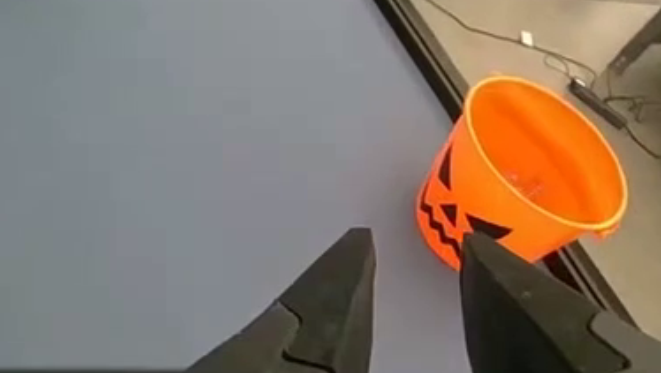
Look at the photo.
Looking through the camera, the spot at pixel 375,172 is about 20.3 in away.
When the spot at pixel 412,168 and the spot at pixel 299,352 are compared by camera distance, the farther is the spot at pixel 412,168.
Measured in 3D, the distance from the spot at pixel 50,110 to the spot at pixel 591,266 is 19.2 in.
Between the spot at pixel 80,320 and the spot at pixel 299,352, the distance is 13.1 in.
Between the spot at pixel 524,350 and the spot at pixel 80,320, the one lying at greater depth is the spot at pixel 80,320.
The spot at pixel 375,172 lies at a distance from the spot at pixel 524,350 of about 17.4 in.
